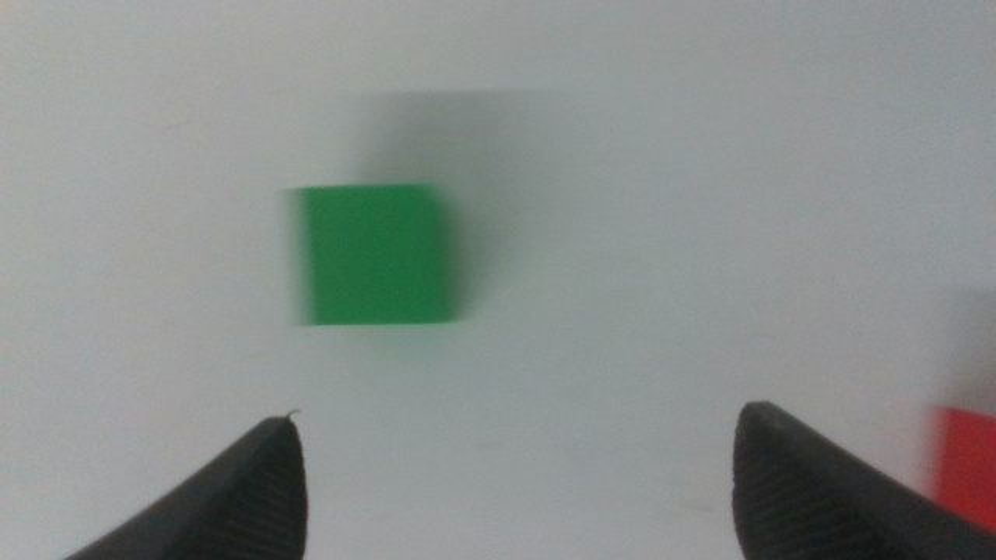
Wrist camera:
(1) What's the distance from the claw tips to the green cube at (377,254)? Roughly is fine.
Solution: Around 14 cm.
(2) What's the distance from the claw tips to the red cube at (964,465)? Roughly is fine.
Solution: Around 22 cm.
